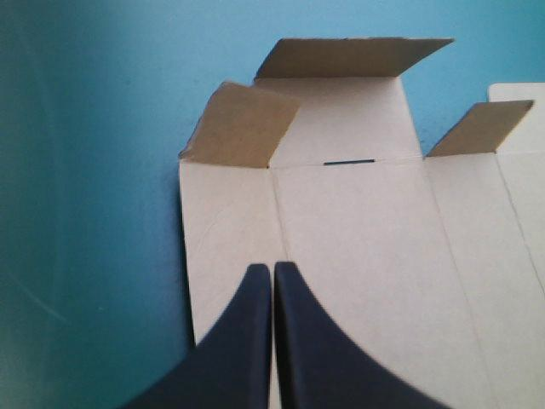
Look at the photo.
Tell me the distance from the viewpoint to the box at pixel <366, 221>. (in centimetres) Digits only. 43.4
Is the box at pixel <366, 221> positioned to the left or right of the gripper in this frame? right
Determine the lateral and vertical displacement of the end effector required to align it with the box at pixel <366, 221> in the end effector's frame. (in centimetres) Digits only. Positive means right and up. (10.2, -11.9)
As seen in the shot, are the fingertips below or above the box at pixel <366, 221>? below
